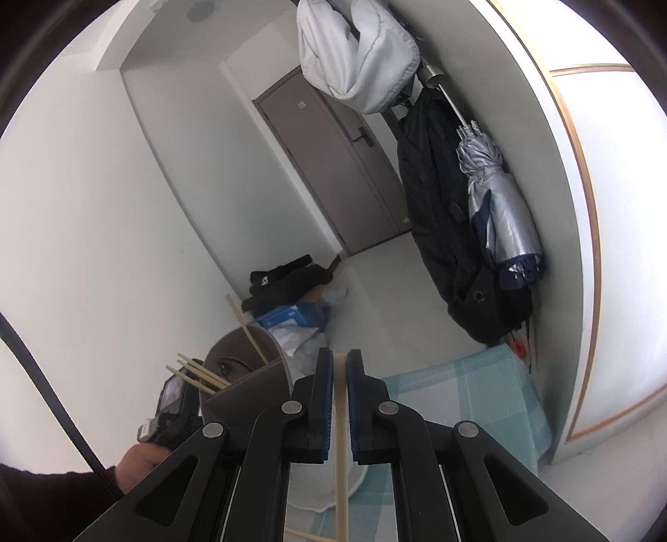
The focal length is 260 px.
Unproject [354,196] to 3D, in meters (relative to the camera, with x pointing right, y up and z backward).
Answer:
(0.136, 0.922, -2.419)

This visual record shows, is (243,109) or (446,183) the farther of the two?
(243,109)

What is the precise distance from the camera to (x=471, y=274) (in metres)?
0.36

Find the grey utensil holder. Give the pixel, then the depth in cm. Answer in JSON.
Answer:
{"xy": [250, 375], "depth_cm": 21.1}

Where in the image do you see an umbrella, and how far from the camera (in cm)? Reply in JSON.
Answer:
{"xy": [496, 200], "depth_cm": 26.0}

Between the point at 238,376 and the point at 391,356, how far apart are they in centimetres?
87.8

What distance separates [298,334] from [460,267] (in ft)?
3.47

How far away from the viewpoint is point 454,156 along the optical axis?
0.31m

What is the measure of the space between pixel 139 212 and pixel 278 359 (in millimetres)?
1319

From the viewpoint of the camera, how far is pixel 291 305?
137.3cm

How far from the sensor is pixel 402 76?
0.864 ft

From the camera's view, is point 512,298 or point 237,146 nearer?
point 512,298

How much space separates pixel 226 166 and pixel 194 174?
351 millimetres

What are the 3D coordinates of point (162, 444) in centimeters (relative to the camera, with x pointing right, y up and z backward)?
(-17.7, -15.4, -17.5)

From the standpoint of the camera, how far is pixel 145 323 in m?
0.90

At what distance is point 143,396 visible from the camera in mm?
772

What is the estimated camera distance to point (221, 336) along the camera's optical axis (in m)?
1.23

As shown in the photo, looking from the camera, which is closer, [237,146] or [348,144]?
[237,146]

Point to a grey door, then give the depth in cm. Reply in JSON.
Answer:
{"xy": [334, 167], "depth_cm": 231.4}

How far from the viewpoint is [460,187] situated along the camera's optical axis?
0.32m
